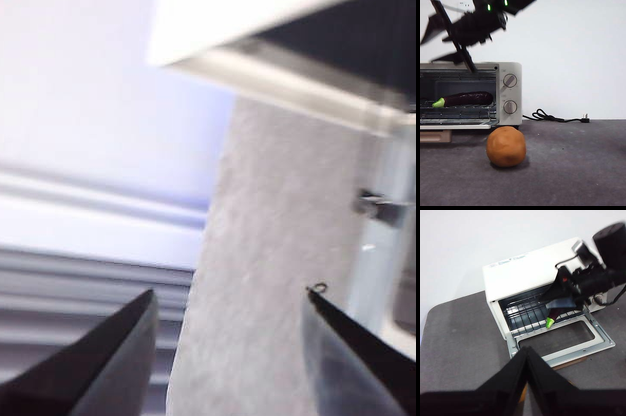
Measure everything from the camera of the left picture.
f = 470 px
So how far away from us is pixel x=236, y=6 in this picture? Depth: 149 millimetres.
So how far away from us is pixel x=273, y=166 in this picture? Depth: 494 millimetres.
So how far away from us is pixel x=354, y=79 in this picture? Depth: 257 millimetres.
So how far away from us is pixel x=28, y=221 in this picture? Depth: 1118 millimetres.
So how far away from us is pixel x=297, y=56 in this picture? Depth: 242 millimetres.
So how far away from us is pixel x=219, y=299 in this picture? Depth: 557 millimetres.
